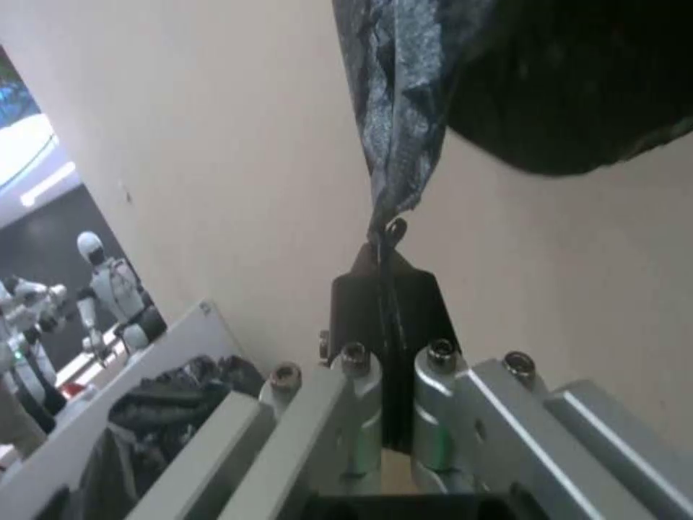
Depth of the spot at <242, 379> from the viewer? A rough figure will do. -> about 97 cm
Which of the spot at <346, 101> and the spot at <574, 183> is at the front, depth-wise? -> the spot at <574, 183>
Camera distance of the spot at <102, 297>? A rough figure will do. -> about 258 cm
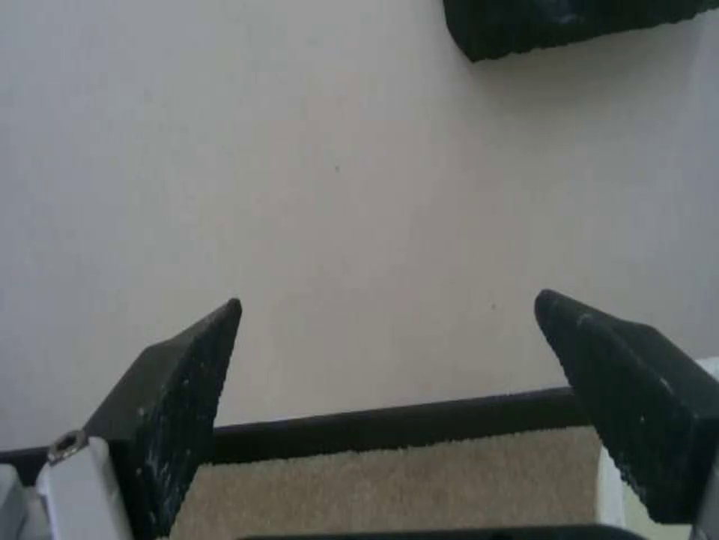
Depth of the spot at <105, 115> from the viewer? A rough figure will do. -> about 40 cm
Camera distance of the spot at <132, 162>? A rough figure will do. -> about 42 cm
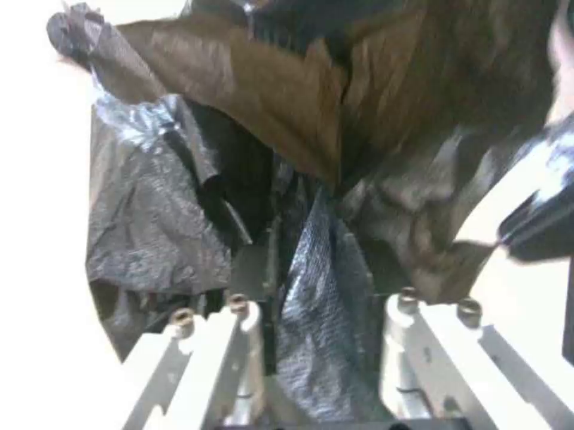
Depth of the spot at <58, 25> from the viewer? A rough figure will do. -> about 21 cm
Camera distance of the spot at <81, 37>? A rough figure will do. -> about 20 cm
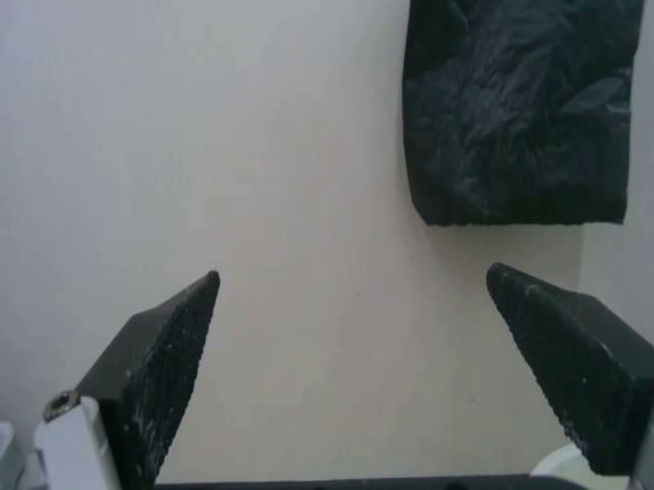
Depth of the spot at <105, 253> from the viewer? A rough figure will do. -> about 61 cm
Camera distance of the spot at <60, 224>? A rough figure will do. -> about 61 cm
